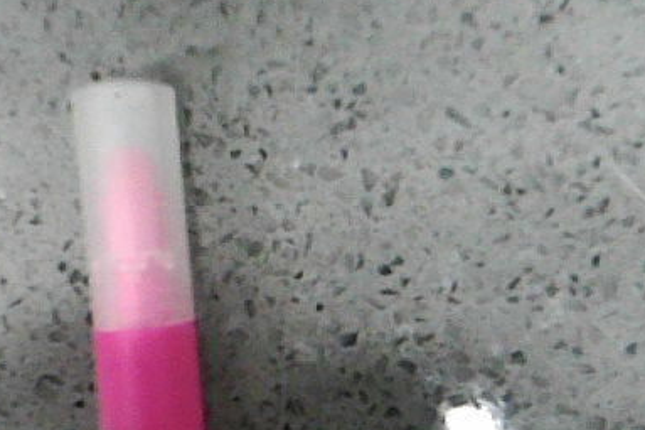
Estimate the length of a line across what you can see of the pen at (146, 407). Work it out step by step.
Actual span ≈ 1.5 cm
Edge pixels: (100, 412), (202, 403)
Span in the image = √((202 − 100)² + (412 − 403)²) = 102 px
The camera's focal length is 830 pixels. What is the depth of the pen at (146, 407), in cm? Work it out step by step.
Distance from the camera = focal length × actual span ÷ span in the image = 830 × 1.5 ÷ 102 = 12.2 cm
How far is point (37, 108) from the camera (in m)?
0.133
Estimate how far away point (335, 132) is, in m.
0.132
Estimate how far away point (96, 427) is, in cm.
13.4
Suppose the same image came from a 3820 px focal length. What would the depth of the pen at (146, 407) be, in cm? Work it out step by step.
Distance from the camera = focal length × actual span ÷ span in the image = 3820 × 1.5 ÷ 102 = 56.2 cm
